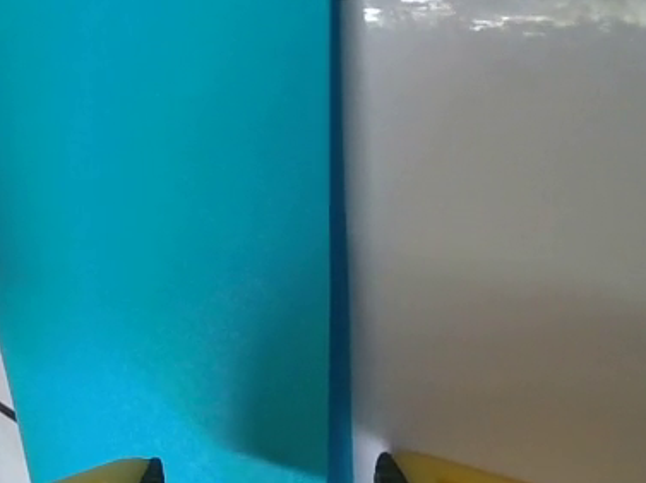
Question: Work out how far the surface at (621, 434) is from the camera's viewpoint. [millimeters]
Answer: 72 millimeters

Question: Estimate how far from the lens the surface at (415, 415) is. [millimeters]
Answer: 88 millimeters

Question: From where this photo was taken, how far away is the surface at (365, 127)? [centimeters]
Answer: 7.8 centimeters

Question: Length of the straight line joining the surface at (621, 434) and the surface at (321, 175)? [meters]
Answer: 0.042 meters

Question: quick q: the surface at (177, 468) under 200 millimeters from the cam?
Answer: yes

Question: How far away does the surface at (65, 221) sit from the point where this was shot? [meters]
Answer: 0.119 meters

